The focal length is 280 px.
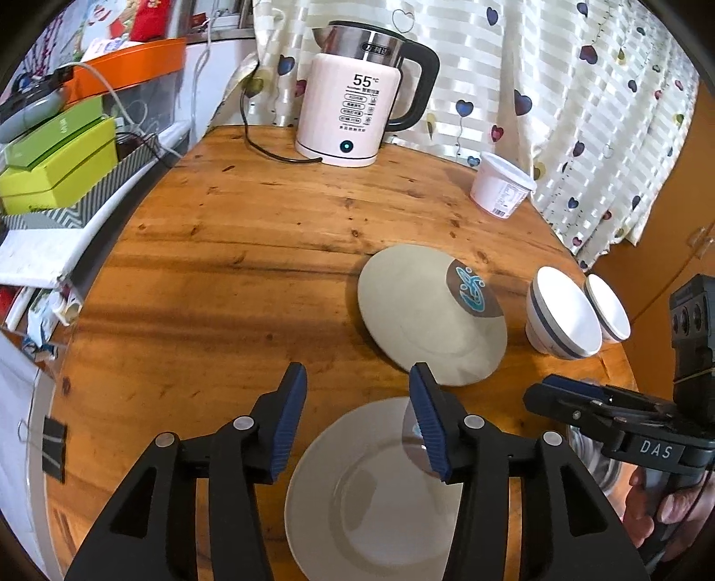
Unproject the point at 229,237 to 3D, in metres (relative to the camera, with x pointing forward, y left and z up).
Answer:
(0.251, 0.127, 0.062)

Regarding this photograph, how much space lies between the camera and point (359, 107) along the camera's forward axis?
325 mm

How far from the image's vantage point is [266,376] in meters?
0.181

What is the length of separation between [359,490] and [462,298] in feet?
0.657

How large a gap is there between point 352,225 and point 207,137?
36.3 cm

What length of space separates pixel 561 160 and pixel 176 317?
883 millimetres

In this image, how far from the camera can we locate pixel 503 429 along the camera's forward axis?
0.193m

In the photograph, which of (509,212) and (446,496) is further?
(509,212)

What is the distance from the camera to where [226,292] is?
0.213m

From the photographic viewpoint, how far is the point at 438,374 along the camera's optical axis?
19.5 centimetres

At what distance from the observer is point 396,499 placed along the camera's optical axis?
0.143 meters

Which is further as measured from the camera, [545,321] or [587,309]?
[587,309]

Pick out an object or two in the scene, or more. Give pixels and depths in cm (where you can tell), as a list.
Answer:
- white tub (501, 190): 38.9 cm
- pink electric kettle (353, 116): 33.6 cm
- round wooden table (224, 268): 22.7 cm
- shelf (44, 257)

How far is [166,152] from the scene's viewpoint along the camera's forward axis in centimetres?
36.5

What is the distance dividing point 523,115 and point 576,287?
0.467 m

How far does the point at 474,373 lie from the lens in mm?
202

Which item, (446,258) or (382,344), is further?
(446,258)

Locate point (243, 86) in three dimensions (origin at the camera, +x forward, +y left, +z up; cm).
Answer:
(35.8, 20.4, 38.7)
